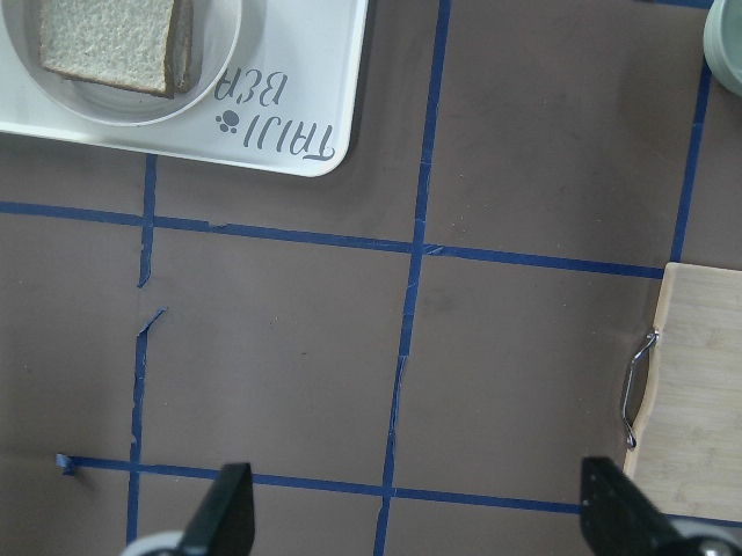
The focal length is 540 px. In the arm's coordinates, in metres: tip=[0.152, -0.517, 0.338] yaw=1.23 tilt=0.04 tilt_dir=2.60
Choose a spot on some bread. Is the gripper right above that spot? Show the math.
Bread: at (130, 45)
Spot straight below the gripper: (385, 314)
Error right in the picture ≈ -0.199 m
Error up in the picture ≈ 0.228 m
Picture right, in the arm's axes = (cos(yaw), sin(yaw)) = (cos(1.23), sin(1.23)) = (0.334, 0.942)
Picture up, in the arm's axes = (-sin(yaw), cos(yaw)) = (-0.942, 0.334)
Move = error right · picture right + error up · picture up = -0.199 · (0.334, 0.942) + 0.228 · (-0.942, 0.334) = (-0.281, -0.111) m
New position = tip + move = (0.152, -0.517) + (-0.281, -0.111) = (-0.129, -0.628) m
Distance to move = √((-0.281)² + (-0.111)²) = 0.302 m
Lined up (within 0.02 m)? 0.302 ≥ 0.02, so no
